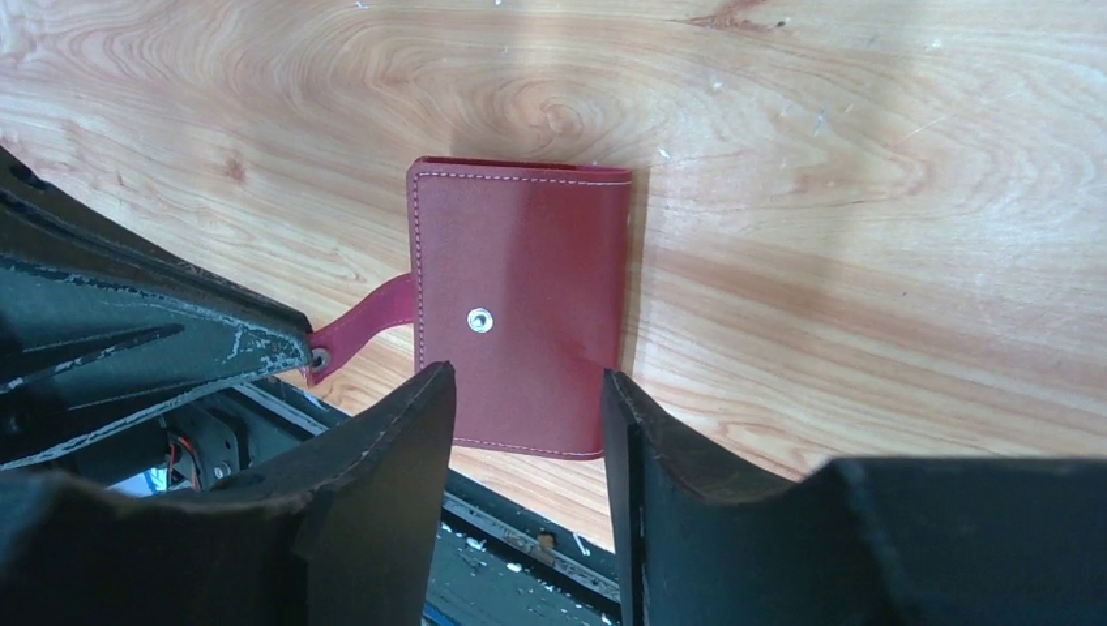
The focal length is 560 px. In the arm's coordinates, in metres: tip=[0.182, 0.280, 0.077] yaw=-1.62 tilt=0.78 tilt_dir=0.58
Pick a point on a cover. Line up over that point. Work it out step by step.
Cover: at (522, 287)
Where the gripper would land: (606, 328)
Offset right in the image: about -0.026 m
Offset up in the image: about 0.014 m
Image right, in the arm's axes = (cos(yaw), sin(yaw)) = (cos(-1.62), sin(-1.62)) = (-0.049, -0.999)
Image up, in the arm's axes = (-sin(yaw), cos(yaw)) = (0.999, -0.049)
Move = offset right * image right + offset up * image up = -0.026 * (-0.049, -0.999) + 0.014 * (0.999, -0.049) = (0.015, 0.025) m
Goal = tip + move = (0.182, 0.280) + (0.015, 0.025) = (0.197, 0.305) m
Length of the move = sqrt(0.015^2 + 0.025^2) = 0.029 m
Lined up before the move (within 0.02 m)? 0.029 >= 0.02, so no
